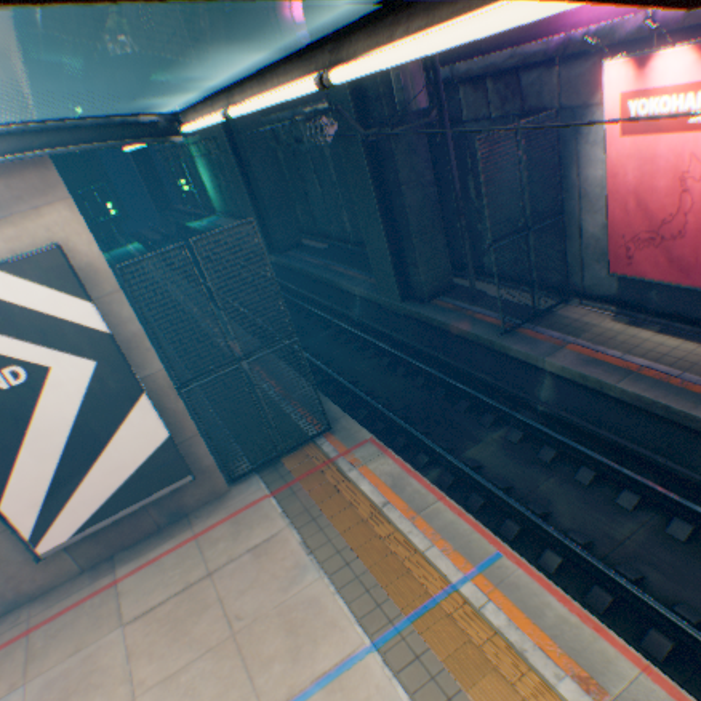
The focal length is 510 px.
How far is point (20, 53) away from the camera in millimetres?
46839

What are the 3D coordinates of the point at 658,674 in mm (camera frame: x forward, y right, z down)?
(5272, 3544, 3723)

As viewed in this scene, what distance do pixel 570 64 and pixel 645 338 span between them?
20.7ft

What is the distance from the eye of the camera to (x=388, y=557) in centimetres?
797

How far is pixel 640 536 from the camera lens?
8241 mm

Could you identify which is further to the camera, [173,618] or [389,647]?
[173,618]

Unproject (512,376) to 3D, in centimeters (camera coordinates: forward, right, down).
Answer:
(1314, 432, 72)

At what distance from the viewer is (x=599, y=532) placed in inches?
338

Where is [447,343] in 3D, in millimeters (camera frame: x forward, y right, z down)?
(15615, 3036, -173)

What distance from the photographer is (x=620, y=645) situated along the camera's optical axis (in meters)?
5.68

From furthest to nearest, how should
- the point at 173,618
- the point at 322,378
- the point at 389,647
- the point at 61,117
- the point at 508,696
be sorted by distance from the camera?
1. the point at 61,117
2. the point at 322,378
3. the point at 173,618
4. the point at 389,647
5. the point at 508,696

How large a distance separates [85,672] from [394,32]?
30.3 feet

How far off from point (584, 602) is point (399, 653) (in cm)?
325

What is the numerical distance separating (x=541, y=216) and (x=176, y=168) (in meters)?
49.9

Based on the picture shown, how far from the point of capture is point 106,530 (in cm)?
987

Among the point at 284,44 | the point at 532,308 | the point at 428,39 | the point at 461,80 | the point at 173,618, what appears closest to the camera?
the point at 428,39

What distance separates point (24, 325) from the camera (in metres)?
7.74

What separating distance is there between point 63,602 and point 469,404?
377 inches

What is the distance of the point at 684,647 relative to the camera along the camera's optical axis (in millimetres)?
6483

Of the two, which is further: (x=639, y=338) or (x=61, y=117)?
(x=61, y=117)

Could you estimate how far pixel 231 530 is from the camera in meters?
9.67

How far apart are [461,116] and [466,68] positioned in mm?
1345

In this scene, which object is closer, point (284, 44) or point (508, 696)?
point (508, 696)
